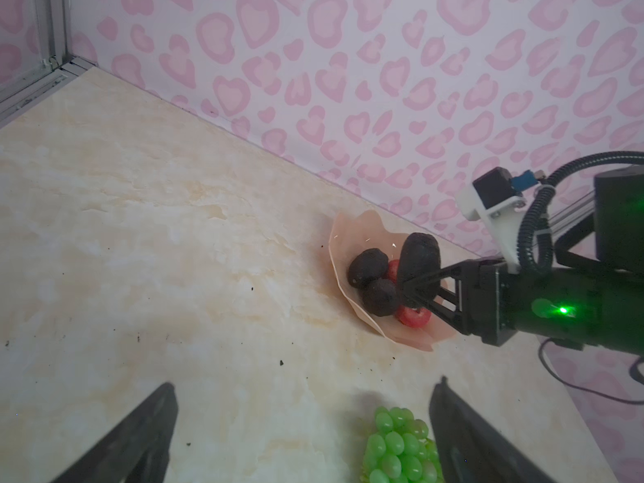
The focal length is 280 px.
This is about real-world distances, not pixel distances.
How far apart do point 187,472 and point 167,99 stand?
23.04 inches

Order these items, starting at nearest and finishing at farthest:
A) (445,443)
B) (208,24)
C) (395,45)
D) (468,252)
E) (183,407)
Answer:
(445,443)
(183,407)
(208,24)
(395,45)
(468,252)

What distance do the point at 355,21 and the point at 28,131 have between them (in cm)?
51.1

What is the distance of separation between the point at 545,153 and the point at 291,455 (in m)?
0.79

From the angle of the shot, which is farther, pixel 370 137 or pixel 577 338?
pixel 370 137

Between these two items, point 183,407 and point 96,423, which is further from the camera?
point 183,407

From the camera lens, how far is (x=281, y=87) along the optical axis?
1.778ft

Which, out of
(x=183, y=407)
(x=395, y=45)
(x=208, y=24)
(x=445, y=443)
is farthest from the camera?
(x=395, y=45)

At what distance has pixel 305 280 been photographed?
43.3 cm

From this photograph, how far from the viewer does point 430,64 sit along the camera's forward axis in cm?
53.8

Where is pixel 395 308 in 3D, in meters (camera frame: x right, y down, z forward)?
(0.109, 0.096, 0.431)

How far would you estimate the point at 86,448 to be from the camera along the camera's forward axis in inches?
7.96

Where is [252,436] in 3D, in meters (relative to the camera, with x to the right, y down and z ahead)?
(-0.071, 0.183, 0.271)

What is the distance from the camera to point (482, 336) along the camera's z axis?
0.26m

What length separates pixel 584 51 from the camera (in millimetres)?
544

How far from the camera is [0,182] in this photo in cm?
27.3

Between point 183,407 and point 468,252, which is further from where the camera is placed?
point 468,252

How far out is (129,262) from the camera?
0.30 m

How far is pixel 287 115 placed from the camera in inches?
22.86

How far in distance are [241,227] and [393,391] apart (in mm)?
317

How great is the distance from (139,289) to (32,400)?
0.12m

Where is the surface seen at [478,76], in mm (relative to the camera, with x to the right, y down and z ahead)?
(300, -299, 559)

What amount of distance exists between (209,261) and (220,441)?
19.2 centimetres
